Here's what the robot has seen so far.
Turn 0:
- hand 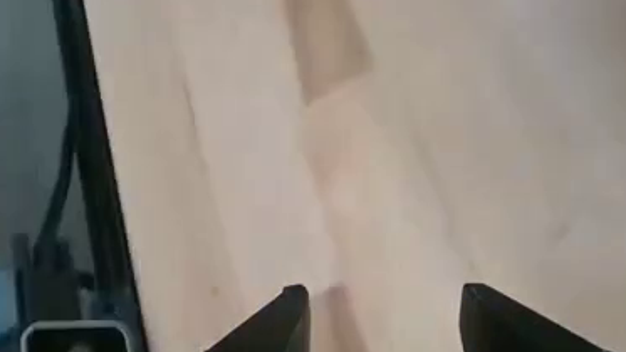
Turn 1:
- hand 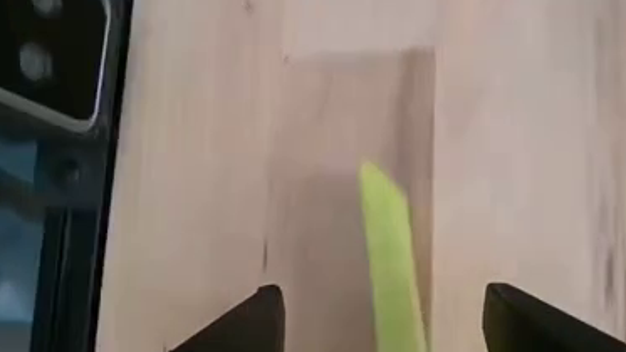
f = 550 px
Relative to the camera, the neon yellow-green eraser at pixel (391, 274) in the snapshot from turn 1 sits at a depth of five inches.
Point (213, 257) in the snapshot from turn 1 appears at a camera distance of six inches.
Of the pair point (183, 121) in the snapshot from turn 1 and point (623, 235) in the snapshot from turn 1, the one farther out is point (183, 121) in the snapshot from turn 1.
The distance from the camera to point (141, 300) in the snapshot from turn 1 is six inches.
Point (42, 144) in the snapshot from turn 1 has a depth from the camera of six inches.
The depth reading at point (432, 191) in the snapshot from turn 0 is seven inches.
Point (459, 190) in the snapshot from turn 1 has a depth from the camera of five inches.
